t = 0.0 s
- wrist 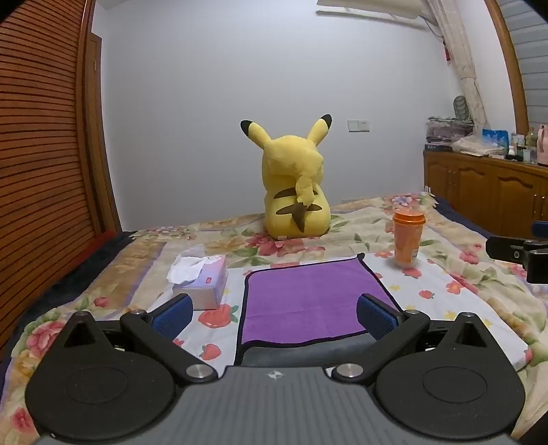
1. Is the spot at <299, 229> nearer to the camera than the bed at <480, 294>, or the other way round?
It's the bed at <480, 294>.
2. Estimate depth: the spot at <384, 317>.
It's 102 mm away.
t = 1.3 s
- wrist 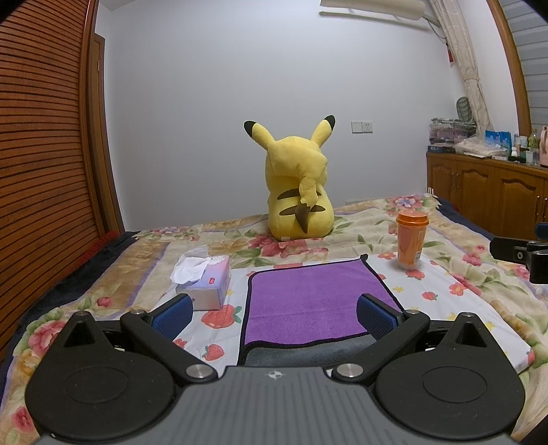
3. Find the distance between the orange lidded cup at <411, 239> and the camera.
Roughly 535 mm from the viewpoint.
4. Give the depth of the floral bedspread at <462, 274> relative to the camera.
Around 523 mm.
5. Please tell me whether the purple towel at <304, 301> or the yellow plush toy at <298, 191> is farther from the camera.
The yellow plush toy is further away.
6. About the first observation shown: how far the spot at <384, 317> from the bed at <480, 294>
Approximately 514 mm.
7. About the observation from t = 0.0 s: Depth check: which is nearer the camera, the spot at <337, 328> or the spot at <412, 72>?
The spot at <337, 328> is closest.
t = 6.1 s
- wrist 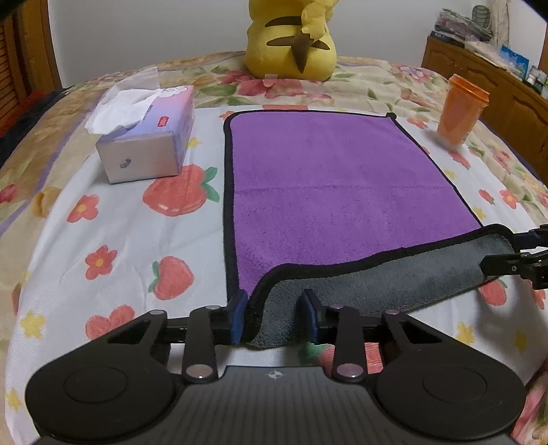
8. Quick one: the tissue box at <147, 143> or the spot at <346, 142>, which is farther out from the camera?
The spot at <346, 142>, by depth.
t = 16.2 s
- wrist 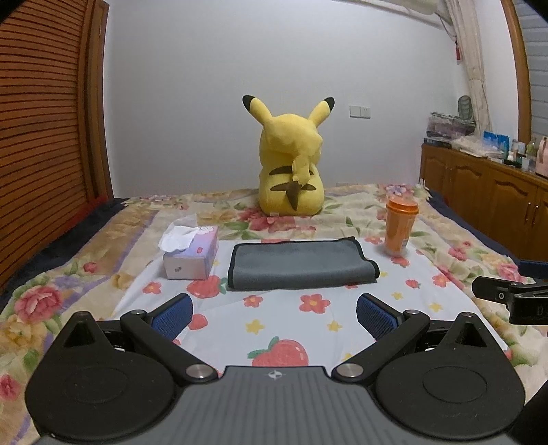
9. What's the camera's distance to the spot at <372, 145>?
1800 mm or so.
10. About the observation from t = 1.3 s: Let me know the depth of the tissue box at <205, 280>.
About 494 mm.
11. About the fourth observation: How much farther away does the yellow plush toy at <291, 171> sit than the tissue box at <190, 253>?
347 mm.
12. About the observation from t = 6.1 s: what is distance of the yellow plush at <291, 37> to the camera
Looks like 447 mm.
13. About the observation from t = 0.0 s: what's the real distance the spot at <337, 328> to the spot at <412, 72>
Approximately 2165 mm.
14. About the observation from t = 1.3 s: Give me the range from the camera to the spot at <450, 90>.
1575 mm from the camera.
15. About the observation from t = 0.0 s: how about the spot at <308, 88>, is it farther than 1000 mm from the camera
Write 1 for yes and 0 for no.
1
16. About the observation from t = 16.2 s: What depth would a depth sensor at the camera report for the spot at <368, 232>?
Maybe 752 mm.
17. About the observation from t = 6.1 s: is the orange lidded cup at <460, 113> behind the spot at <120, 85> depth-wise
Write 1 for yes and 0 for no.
1
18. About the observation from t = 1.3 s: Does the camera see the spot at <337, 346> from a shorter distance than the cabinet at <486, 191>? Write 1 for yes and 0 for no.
1
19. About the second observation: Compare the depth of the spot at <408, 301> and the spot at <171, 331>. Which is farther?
I'd go with the spot at <408, 301>.
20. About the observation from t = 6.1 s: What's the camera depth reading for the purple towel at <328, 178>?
I'd say 264 mm.
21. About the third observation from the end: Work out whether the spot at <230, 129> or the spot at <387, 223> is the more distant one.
The spot at <230, 129>.
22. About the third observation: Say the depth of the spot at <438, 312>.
Approximately 173 mm.
